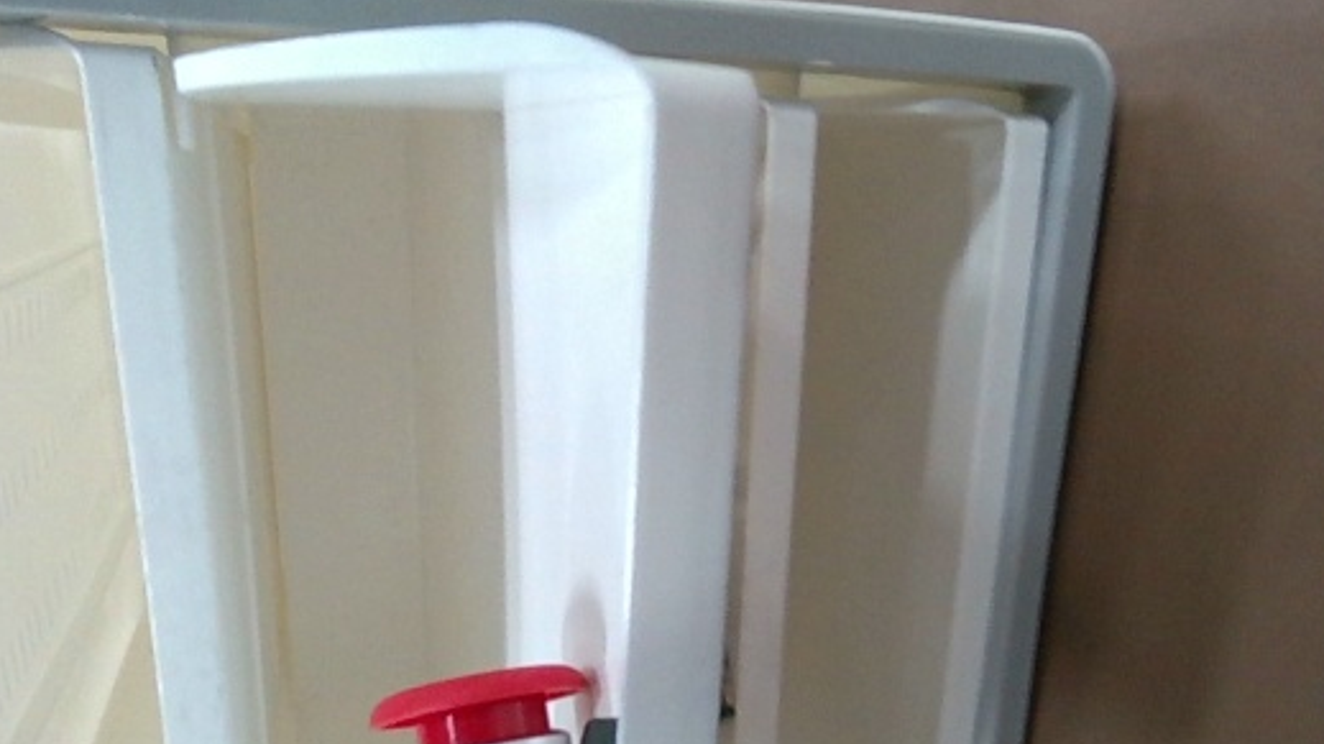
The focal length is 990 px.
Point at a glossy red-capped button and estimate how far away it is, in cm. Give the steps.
Pixel: (494, 706)
Edge pixels: (475, 676), (487, 742)
Span in the image = √((487 - 475)² + (742 - 676)²) = 67 px
True span ≈ 1.1 cm
Distance = focal length · true span / span in the image = 990 · 1.1 / 67 = 16.3 cm
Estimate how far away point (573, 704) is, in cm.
17.9
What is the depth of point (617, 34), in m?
0.198
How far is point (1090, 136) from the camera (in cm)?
24.7
